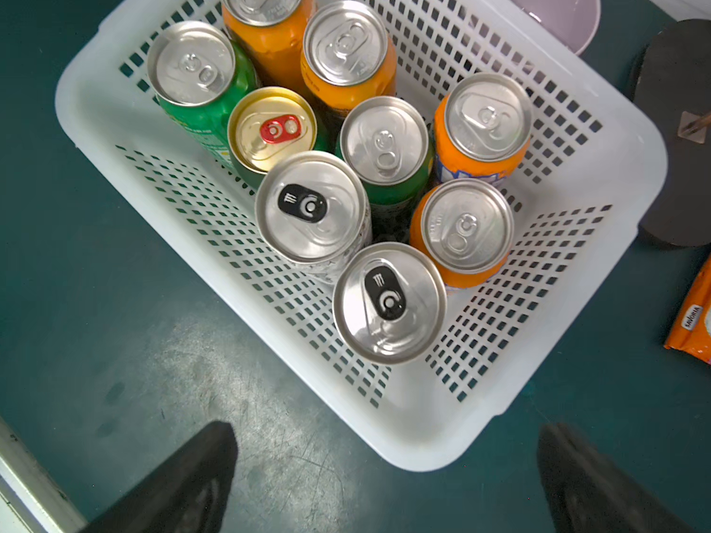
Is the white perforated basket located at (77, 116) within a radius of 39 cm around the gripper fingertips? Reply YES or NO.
YES.
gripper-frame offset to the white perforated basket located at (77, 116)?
Left 20.5 cm, up 7.3 cm and forward 16.7 cm.
